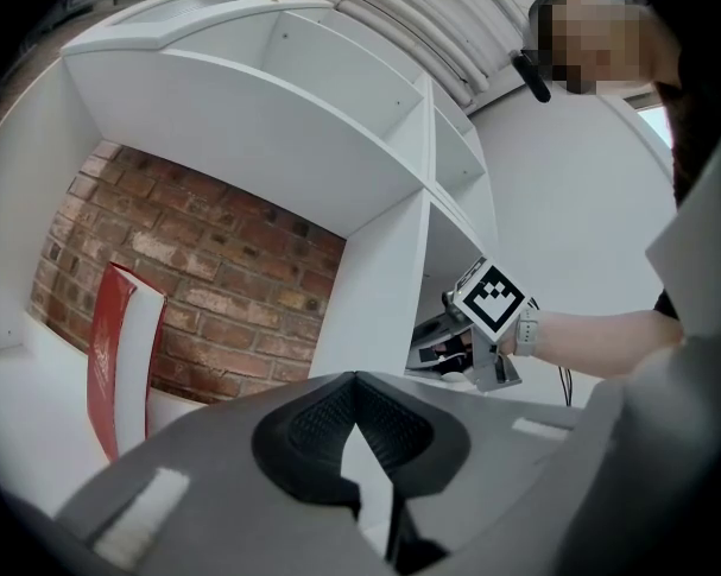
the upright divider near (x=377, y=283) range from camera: 24.4 cm
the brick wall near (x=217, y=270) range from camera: 32.2 cm
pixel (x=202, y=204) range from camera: 30.2 cm
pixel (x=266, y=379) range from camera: 36.0 cm
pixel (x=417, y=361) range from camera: 21.1 cm
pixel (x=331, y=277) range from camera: 47.1 cm
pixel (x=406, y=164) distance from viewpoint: 19.9 cm
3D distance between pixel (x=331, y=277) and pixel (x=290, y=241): 14.0 cm
